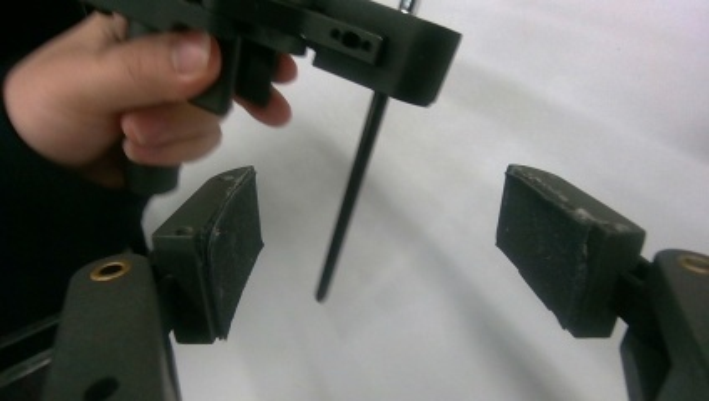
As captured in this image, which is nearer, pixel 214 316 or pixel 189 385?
pixel 214 316

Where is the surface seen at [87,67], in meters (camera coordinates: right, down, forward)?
(-0.098, -0.049, 0.133)

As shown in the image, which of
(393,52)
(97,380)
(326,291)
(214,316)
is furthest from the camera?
(326,291)

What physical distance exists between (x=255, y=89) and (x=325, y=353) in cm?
13.3

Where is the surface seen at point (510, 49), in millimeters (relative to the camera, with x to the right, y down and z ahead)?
(100, -96, 230)

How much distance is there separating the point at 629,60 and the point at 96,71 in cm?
24.6

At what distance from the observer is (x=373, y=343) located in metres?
0.177

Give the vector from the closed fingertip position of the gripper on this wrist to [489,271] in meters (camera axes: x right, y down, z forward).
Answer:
(0.054, 0.027, 0.056)

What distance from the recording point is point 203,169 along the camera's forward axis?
12.89 inches

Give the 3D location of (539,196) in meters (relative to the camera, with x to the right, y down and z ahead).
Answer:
(0.043, -0.001, 0.085)

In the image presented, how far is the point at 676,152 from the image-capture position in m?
0.157

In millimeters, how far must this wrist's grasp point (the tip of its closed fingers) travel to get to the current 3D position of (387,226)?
96

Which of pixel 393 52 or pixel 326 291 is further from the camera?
pixel 326 291

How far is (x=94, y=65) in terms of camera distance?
0.433 feet

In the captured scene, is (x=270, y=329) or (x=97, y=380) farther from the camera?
(x=270, y=329)

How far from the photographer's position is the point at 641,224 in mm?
150

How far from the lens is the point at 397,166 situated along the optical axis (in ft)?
0.741

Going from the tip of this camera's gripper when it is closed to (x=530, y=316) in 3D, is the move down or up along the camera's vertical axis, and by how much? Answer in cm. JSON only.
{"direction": "down", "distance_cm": 4.2}

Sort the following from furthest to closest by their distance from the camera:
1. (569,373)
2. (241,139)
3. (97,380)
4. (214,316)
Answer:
1. (241,139)
2. (569,373)
3. (214,316)
4. (97,380)

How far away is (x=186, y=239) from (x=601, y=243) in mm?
79

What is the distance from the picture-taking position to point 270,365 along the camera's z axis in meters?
0.198

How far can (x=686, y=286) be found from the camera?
0.198ft

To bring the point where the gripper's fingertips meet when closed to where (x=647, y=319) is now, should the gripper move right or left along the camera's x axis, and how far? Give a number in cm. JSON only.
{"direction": "right", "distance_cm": 4.4}

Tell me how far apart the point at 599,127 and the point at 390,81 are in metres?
0.130

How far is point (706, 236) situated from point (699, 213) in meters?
0.010

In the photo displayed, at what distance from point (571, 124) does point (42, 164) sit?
0.832 feet

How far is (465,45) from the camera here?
9.88 inches
